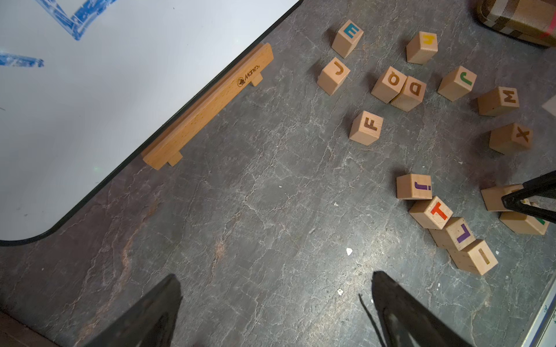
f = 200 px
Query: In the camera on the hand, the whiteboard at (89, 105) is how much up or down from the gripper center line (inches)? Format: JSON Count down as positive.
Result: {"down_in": -2.4}
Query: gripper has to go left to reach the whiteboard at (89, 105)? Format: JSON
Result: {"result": true}
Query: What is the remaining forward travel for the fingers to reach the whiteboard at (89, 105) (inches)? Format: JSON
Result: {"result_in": 4.2}
